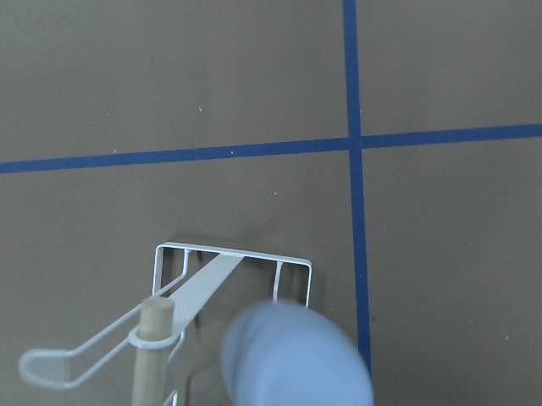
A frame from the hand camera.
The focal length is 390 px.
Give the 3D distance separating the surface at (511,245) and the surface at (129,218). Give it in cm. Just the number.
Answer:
32.0
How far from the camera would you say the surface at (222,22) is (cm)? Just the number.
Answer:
32.3
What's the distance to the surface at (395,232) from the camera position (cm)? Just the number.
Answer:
32.0
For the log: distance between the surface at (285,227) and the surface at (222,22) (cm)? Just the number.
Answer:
17.7
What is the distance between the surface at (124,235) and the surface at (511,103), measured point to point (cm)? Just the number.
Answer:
33.7
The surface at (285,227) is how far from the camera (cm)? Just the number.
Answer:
33.2
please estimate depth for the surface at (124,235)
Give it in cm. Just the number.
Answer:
35.2
